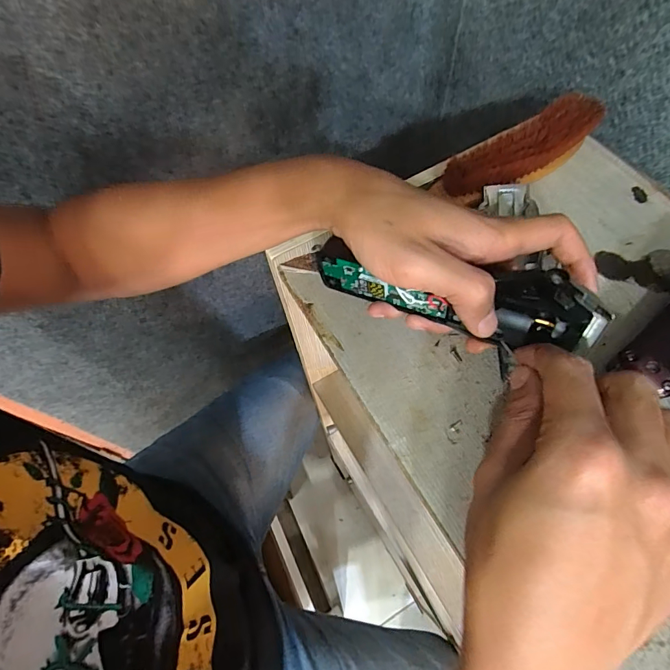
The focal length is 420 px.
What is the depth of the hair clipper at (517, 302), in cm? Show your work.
Edge pixels: (321, 276), (613, 317)
Actual size across the view: about 17.7 cm
Size in pixels = sqrt((613 - 321)^2 + (317 - 276)^2) = 295 px
Depth = focal length * actual size / size in pixels = 420 * 17.7 / 295 = 25.2 cm
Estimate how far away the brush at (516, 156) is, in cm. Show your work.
Edge pixels: (441, 197), (604, 105)
Actual size across the view: about 15.0 cm
Size in pixels = sqrt((604 - 441)^2 + (197 - 105)^2) = 187 px
Depth = focal length * actual size / size in pixels = 420 * 15.0 / 187 = 33.7 cm
